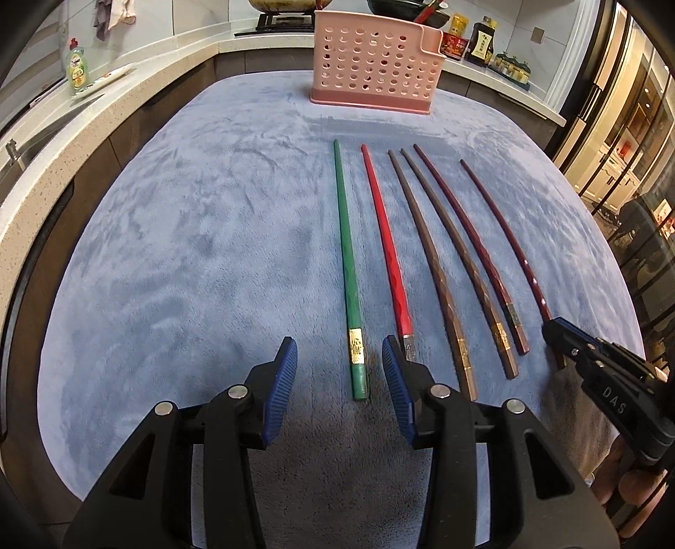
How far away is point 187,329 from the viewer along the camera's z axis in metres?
0.133

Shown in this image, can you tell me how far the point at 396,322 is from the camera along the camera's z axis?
0.148 metres

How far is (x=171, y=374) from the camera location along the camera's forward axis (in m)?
0.117

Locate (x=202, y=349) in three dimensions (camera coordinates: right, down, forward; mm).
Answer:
(-77, 42, 128)

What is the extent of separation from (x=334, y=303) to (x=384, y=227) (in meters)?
0.069

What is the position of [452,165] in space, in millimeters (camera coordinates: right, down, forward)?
(126, -120, 250)

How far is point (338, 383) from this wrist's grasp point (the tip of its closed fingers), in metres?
0.022

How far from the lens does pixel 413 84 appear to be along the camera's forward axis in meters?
0.286

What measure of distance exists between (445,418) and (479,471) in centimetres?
9.6

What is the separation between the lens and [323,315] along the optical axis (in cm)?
14.8

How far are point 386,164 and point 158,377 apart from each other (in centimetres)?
25.3

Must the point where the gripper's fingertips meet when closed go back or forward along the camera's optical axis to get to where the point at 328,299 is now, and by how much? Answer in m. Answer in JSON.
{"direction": "forward", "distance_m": 0.023}

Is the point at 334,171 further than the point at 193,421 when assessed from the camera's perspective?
Yes

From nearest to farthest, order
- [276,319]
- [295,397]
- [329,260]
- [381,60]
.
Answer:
[295,397] → [276,319] → [329,260] → [381,60]

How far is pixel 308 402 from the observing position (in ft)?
0.397

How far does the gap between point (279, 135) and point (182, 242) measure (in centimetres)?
16.0

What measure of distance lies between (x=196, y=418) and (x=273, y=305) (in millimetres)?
87

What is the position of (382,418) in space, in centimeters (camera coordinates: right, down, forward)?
(2.3, 7.5, 12.0)

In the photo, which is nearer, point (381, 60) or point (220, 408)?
point (220, 408)

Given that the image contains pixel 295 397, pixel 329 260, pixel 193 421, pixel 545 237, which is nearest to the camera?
pixel 193 421

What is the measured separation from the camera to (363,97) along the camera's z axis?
0.304 metres

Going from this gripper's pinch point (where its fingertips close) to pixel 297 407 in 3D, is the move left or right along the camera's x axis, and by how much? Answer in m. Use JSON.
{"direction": "left", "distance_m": 0.021}

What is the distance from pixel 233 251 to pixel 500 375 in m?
0.195

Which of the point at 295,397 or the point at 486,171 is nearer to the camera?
the point at 295,397

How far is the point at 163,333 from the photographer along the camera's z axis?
129 mm

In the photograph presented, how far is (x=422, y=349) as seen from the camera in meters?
0.141

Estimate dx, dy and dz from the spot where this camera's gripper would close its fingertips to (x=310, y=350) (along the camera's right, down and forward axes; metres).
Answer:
(-0.015, 0.006, 0.006)
